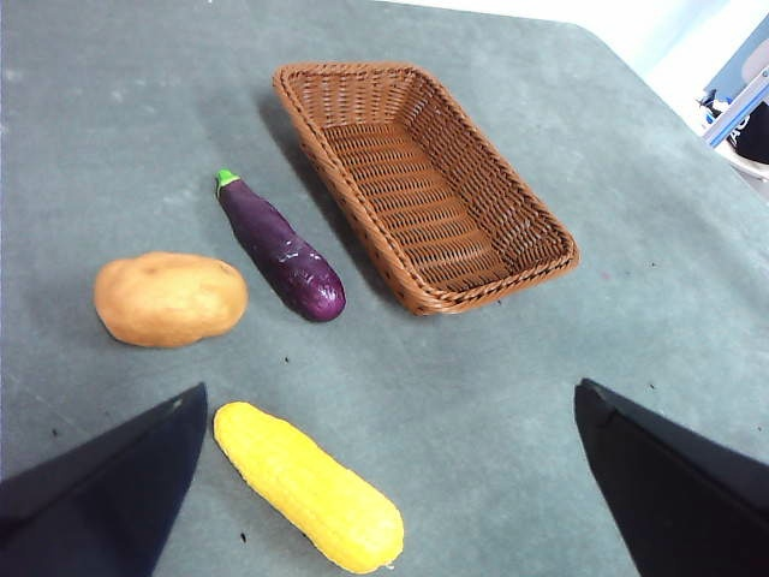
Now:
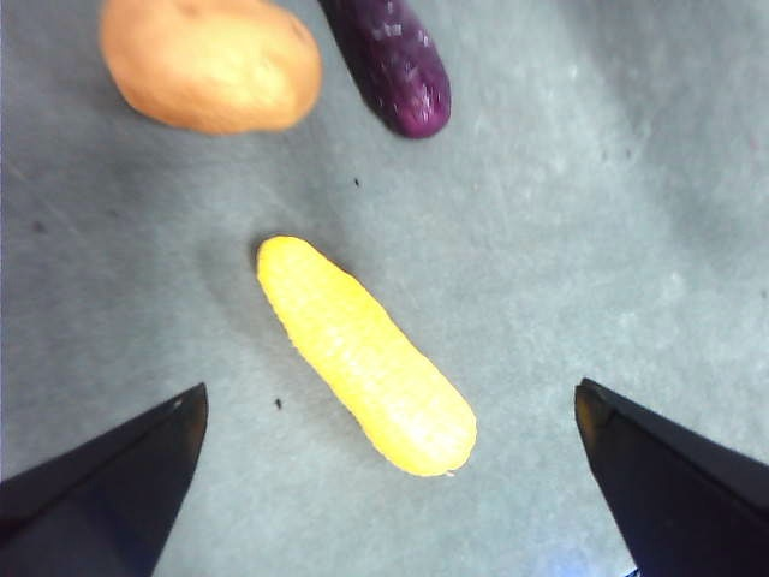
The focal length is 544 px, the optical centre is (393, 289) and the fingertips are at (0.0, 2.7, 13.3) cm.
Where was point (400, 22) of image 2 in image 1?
[297, 251]
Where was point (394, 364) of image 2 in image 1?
[323, 476]
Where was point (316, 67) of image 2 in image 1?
[242, 288]
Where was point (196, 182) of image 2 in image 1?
[166, 381]
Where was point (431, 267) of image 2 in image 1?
[355, 410]
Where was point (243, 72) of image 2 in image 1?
[189, 300]
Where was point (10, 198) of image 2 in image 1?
[34, 416]
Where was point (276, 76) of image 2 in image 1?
[213, 298]
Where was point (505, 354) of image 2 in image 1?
[430, 468]
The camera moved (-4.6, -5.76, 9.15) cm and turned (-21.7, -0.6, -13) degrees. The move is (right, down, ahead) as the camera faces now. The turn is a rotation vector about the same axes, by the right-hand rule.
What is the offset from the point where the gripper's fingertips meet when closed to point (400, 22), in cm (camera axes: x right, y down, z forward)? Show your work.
Match in image 1: (297, 251)
Lens distortion: small
With the camera's turn undone = (297, 251) rotated by (21.7, 0.6, 13) degrees = (330, 6)
Shift in x = 330 − 400 = -70 px
Pixels from centre = 330 − 393 = -63 px
Depth = (focal length × move right − pixels from centre × move ahead) ÷ shift = (544 × (-4.6) − (-63) × 9.15) ÷ (-70) = (-2502.4 − (-576.45)) ÷ (-70) = -1925.95 ÷ (-70) = 27.5 cm
Right of the camera = (x − centre x) × depth ÷ focal length = (400 − 393) × 27.5 ÷ 544 = 0.4 cm
Down from the camera = (y − centre y) × depth ÷ focal length = (22 − 289) × 27.5 ÷ 544 = -13.5 cm
From the fingertips = (right, down, depth) − fingertips = (0.4, -13.5, 27.5) − (0.0, 2.7, 13.3) = (0.4, -16.2, 14.2) cm
Would the fingertips close on that exact spot? no
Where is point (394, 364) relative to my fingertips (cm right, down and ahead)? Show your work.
Match in image 1: (323, 476)
Lens distortion: small
With the camera's turn undone = (323, 476) rotated by (21.7, 0.6, 13) degrees = (317, 246)
Shift in y = 246 − 364 = -118 px
Pixels from centre = 246 − 289 = -43 px
Depth = (focal length × move down − pixels from centre × move ahead) ÷ shift = (544 × (-5.76) − (-43) × 9.15) ÷ (-118) = (-3133.44 − (-393.45)) ÷ (-118) = -2739.99 ÷ (-118) = 23.2 cm
Right of the camera = (x − centre x) × depth ÷ focal length = (394 − 393) × 23.2 ÷ 544 = 0.0 cm
Down from the camera = (y − centre y) × depth ÷ focal length = (364 − 289) × 23.2 ÷ 544 = 3.2 cm
From the fingertips = (right, down, depth) − fingertips = (0.0, 3.2, 23.2) − (0.0, 2.7, 13.3) = (0.0, 0.5, 9.9) cm
Would the fingertips close on that exact spot? no
